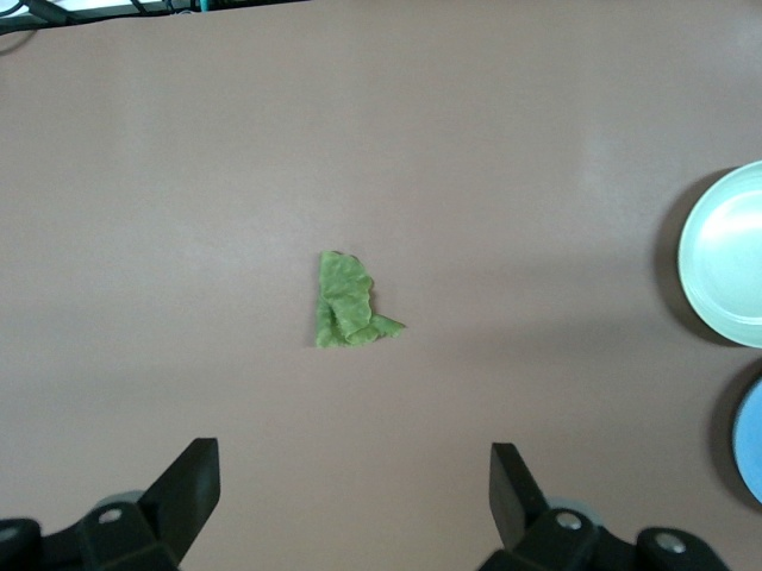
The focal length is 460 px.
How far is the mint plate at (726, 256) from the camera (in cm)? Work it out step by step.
Physical size ~ 16.5 cm
Edges: (719, 179), (719, 333)
Size in pixels = 333 - 179 = 154 px
Distance from the camera = focal length * physical size / size in pixels = 460 * 16.5 / 154 = 49.3 cm
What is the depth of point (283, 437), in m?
0.54
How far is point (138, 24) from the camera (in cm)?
51.4
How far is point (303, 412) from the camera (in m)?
0.53
